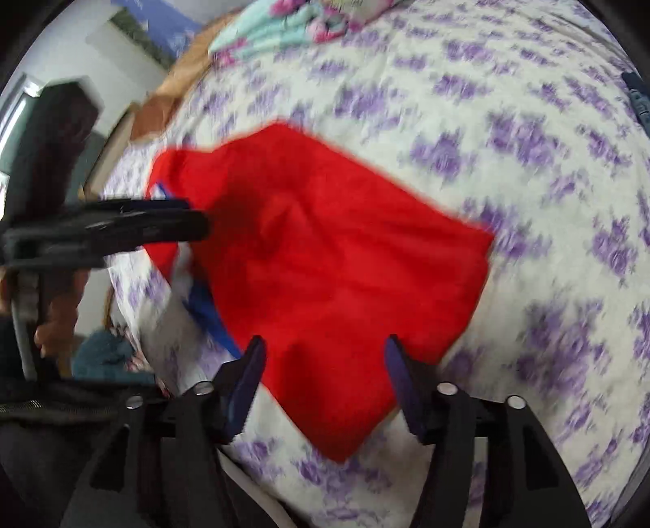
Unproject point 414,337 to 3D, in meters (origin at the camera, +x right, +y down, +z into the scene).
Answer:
(0.049, 0.034, 0.131)

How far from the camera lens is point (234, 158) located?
0.739 feet

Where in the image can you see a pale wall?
(73,36)

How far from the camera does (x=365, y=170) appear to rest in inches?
6.76

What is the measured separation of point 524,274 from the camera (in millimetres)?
117

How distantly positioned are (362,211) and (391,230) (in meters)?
0.026

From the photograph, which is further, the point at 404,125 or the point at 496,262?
the point at 404,125

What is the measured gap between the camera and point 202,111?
0.362 meters

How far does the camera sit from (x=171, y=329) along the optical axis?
0.226 m

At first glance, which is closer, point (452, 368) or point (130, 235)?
point (130, 235)

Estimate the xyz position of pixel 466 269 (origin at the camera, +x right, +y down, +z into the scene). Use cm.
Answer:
(8.0, -0.4, 12.8)

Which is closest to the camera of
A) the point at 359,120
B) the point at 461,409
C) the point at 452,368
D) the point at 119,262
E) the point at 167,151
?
the point at 461,409

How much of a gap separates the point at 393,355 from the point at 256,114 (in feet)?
1.058

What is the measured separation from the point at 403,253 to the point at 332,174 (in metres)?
0.084

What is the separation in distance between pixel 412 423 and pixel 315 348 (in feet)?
0.286

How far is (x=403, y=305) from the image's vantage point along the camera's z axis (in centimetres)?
14.0

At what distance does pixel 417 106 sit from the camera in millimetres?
179

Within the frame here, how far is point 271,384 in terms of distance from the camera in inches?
6.12

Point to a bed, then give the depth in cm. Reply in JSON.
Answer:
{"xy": [507, 171], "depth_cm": 13.5}

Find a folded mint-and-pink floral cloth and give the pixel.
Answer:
(284,20)
